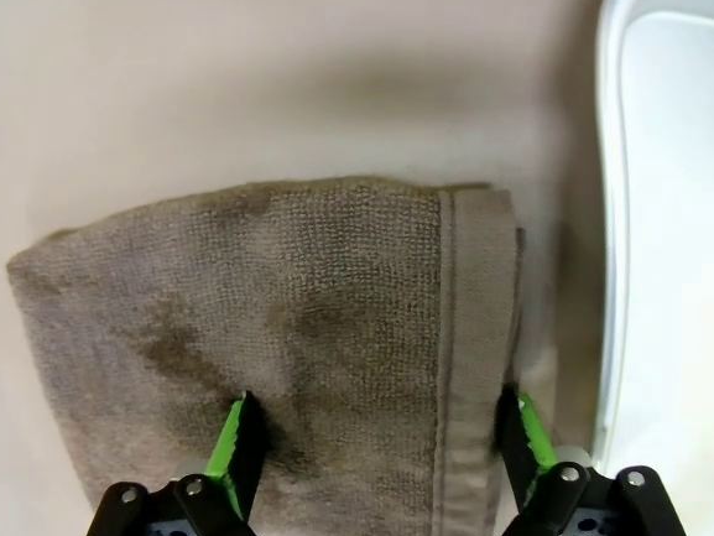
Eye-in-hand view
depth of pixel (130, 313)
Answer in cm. It's roughly 13.2 centimeters from the lens.
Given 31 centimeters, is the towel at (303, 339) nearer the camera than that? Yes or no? Yes
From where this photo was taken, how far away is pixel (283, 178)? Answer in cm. The depth is 13.0 centimeters.
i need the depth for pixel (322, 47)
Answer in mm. Pixel (322, 47) sits about 119 millimeters away.
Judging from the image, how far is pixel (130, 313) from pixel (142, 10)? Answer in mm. approx 98 millimeters
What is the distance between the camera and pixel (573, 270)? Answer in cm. 13.3 centimeters, roughly.
